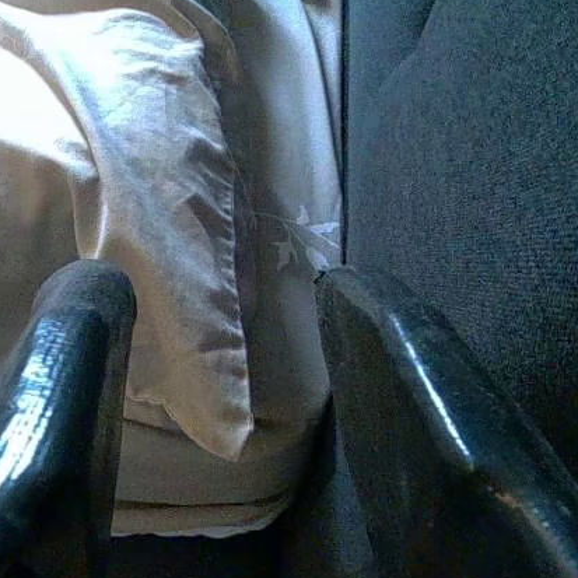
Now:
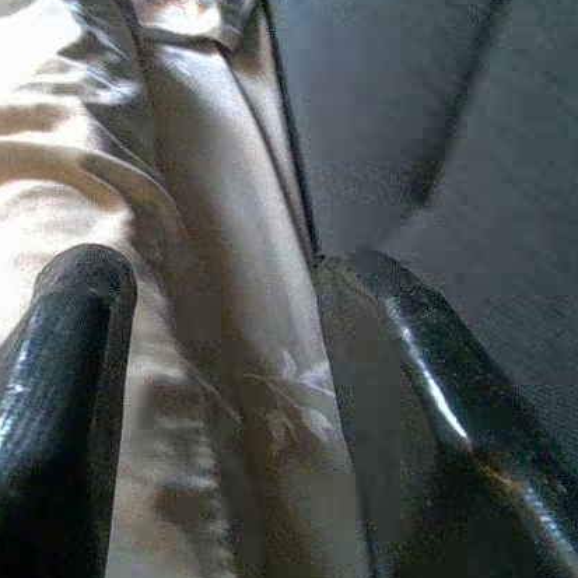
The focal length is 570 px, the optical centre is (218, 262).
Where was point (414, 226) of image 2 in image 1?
[416, 56]
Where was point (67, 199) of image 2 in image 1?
[157, 26]
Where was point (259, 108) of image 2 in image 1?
[321, 38]
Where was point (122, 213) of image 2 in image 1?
[196, 42]
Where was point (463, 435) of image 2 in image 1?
on the gripper
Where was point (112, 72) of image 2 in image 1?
out of view
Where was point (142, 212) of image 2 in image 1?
[211, 49]
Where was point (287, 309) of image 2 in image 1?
[310, 181]
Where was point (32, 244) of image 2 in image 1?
[127, 44]
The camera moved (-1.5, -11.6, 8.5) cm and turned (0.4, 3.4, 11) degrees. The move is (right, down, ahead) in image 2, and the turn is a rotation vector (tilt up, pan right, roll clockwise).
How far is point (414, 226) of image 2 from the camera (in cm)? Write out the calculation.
In image 1: (416, 56)
Lens distortion: small
Without the rotation = (416, 56) rotated by (-0.4, -3.4, -11) degrees = (337, 34)
Disparity in y = 34 - 226 = -192 px
Pixels from centre = 34 - 262 = -228 px
Depth = (focal length * move down - pixels from centre * move ahead) / disparity = (570 * (-11.6) - (-228) * 8.5) / (-192) = (-6612 - (-1938)) / (-192) = -4674 / (-192) = 24.3 cm
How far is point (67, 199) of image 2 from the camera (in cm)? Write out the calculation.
In image 1: (157, 26)
Lens distortion: small
Without the rotation = (157, 26) rotated by (-0.4, -3.4, -11) degrees = (79, 48)
Disparity in y = 48 - 199 = -151 px
Pixels from centre = 48 - 262 = -214 px
Depth = (focal length * move down - pixels from centre * move ahead) / disparity = (570 * (-11.6) - (-214) * 8.5) / (-151) = (-6612 - (-1819)) / (-151) = -4793 / (-151) = 31.7 cm
